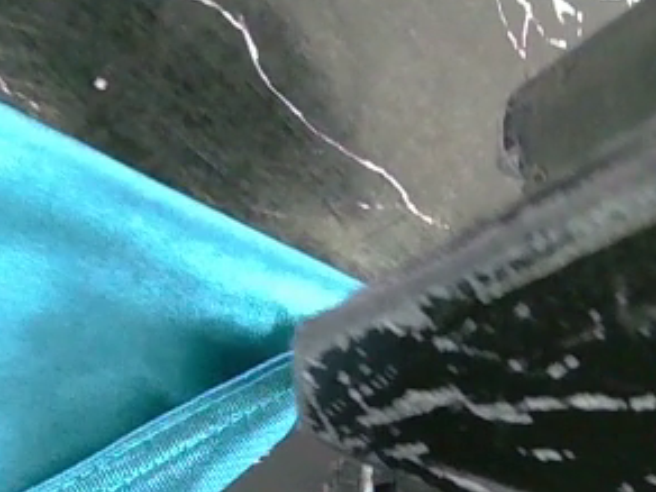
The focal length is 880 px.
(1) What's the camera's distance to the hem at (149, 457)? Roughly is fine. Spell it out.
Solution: One hundred forty-seven millimetres.
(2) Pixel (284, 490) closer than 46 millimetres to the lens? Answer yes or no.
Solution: No.
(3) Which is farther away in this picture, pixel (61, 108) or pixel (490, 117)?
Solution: Pixel (490, 117).
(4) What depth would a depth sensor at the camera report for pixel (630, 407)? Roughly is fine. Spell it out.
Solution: Sixty-one millimetres.
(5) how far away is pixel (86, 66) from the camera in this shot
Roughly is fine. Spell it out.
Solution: One hundred fifty-three millimetres.
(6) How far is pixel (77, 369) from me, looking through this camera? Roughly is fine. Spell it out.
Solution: One hundred forty-six millimetres.
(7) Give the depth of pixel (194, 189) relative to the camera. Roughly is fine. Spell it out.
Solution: One hundred sixty-two millimetres.
